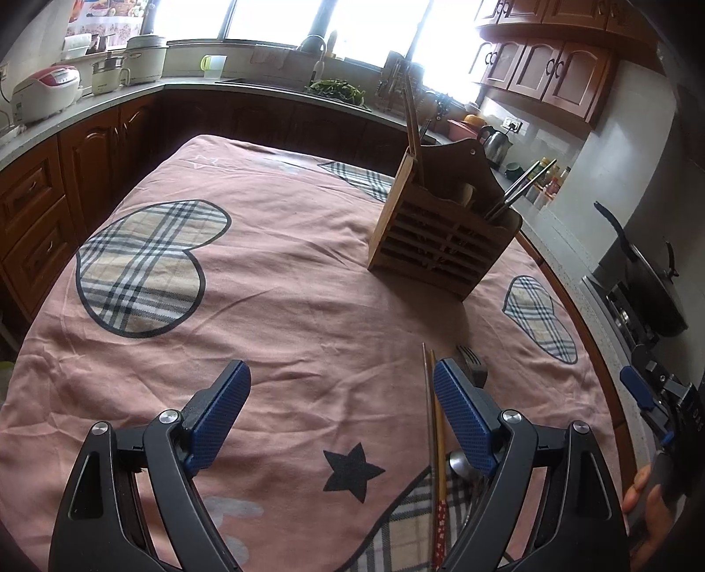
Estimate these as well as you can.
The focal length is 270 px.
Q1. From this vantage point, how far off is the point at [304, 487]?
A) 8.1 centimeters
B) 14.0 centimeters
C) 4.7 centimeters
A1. B)

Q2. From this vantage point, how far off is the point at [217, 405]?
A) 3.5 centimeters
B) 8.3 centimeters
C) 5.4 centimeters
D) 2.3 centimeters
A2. B)

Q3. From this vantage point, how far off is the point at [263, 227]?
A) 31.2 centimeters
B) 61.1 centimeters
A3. A)

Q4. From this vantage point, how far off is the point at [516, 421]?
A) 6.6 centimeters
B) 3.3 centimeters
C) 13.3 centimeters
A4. A)

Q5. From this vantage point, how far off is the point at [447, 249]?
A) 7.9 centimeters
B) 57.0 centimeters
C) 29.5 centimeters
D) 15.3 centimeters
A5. C)

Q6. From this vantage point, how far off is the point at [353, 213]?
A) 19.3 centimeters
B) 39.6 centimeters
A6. B)

